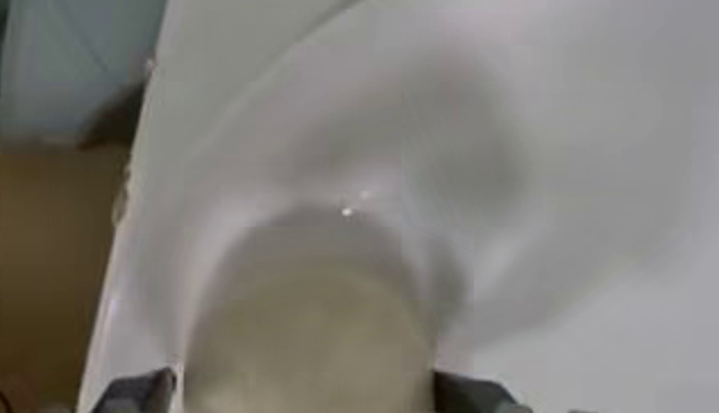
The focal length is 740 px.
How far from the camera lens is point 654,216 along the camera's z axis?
246 millimetres

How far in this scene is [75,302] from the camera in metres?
1.025

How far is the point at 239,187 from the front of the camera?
0.233 m

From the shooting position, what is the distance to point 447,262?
9.78 inches

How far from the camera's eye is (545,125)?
0.243 meters

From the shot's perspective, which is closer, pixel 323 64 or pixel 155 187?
pixel 323 64

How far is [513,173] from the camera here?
0.805 feet

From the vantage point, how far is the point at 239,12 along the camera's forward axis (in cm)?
25.1

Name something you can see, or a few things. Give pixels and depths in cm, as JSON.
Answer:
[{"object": "baozi", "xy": [307, 359], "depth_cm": 22.8}]

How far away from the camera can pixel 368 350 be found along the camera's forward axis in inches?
9.09

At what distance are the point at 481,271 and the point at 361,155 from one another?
5.5cm

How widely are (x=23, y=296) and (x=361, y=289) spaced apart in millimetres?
938

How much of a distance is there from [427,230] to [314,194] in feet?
0.128

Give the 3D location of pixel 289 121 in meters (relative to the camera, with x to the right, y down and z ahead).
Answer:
(-0.022, -0.026, 0.230)

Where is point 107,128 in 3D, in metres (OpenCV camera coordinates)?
(-0.306, -0.095, 0.870)

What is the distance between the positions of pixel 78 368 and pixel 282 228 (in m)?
0.903
